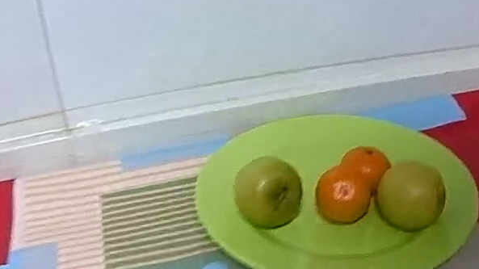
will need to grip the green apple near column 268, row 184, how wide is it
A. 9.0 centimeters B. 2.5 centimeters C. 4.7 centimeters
C. 4.7 centimeters
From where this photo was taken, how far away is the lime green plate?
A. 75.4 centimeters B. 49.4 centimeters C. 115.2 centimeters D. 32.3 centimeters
D. 32.3 centimeters
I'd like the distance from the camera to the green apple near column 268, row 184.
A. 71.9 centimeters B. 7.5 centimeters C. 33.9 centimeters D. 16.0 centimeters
C. 33.9 centimeters
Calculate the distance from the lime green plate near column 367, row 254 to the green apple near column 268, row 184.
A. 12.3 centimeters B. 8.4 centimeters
B. 8.4 centimeters
